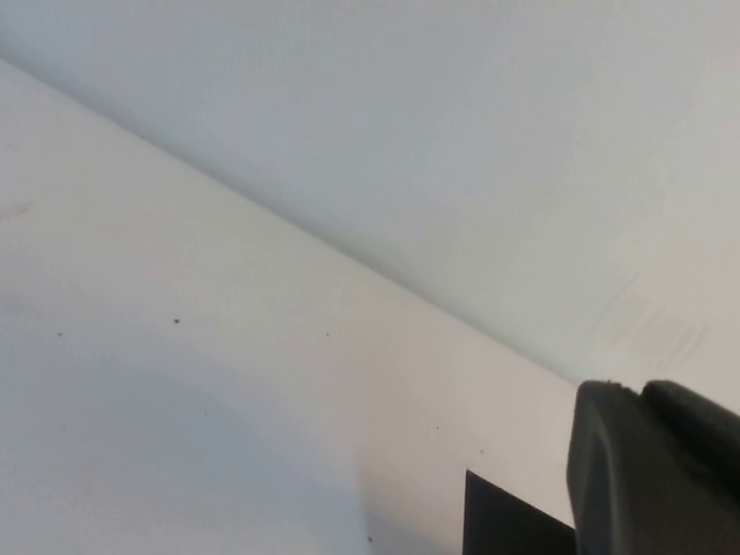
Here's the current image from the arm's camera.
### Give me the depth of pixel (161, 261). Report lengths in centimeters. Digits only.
56.2

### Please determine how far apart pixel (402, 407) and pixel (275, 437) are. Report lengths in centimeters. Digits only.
14.2

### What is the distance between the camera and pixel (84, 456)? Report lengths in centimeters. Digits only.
35.2

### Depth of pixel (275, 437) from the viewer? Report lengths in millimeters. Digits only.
441

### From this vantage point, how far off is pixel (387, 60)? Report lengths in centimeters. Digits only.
70.4

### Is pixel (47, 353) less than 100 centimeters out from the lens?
yes

